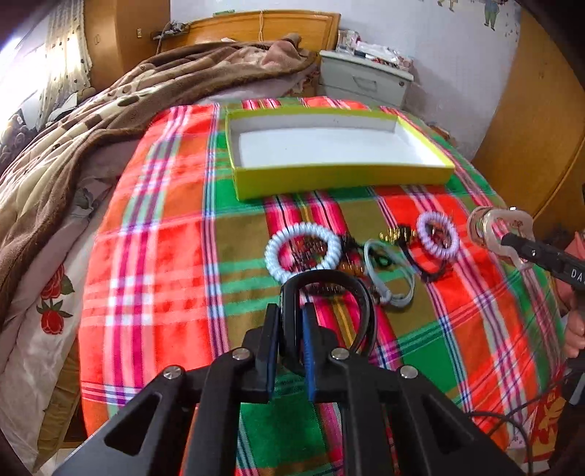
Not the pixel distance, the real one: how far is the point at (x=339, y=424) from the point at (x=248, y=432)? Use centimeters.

5.3 centimeters.

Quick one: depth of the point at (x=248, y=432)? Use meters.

0.095 meters.

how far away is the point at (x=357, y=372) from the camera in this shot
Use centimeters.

6.5 centimeters.

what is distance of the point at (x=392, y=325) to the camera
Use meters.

0.140 meters.

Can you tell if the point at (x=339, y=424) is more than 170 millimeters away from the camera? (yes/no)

No.

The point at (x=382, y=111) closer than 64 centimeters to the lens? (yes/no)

Yes.

